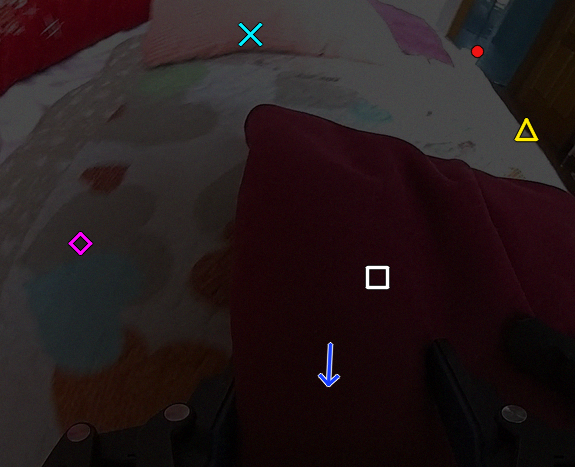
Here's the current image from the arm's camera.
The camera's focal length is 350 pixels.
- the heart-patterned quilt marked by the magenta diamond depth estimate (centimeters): 23
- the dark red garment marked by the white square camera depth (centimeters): 12
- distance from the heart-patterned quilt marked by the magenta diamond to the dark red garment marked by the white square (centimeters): 21
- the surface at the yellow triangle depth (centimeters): 215
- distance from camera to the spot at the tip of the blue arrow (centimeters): 9
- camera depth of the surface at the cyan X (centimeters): 43
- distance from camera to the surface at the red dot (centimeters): 259
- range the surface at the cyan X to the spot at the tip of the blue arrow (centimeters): 47
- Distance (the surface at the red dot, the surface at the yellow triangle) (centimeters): 99
